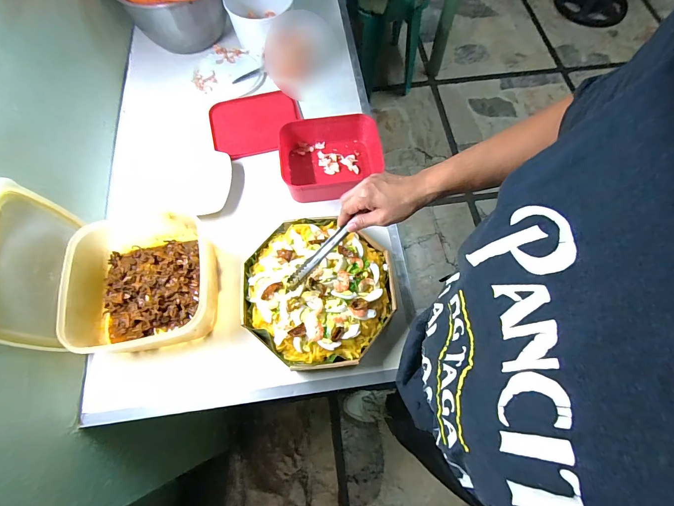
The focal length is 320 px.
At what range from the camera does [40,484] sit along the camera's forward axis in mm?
436

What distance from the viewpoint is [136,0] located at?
2.234ft

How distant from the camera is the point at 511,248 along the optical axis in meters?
0.23

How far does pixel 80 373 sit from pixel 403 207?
0.57 m

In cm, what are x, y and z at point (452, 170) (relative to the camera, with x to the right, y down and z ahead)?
(14.2, -10.2, 40.0)

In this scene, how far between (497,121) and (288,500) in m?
1.82

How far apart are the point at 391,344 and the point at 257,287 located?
0.25 metres

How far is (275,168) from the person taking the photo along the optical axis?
0.71 metres

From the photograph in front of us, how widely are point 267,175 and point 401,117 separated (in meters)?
1.17

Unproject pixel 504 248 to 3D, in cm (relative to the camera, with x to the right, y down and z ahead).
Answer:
(12.0, -0.3, 23.4)

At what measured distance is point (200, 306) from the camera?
20.55 inches

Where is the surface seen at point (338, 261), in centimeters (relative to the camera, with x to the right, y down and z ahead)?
(0.3, 1.5, 55.5)

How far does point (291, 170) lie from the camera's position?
27.35 inches

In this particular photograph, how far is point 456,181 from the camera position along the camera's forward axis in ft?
1.31

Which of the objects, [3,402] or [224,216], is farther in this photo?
[224,216]

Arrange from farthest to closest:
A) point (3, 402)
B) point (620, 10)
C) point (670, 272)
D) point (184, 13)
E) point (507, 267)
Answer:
point (620, 10)
point (184, 13)
point (3, 402)
point (507, 267)
point (670, 272)

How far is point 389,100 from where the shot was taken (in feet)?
5.38

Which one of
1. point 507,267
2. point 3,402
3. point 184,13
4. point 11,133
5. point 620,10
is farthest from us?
point 620,10

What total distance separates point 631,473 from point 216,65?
959 millimetres

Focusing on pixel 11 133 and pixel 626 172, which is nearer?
pixel 626 172

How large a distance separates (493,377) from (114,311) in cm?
60.1

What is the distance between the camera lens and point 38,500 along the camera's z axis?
42.7cm
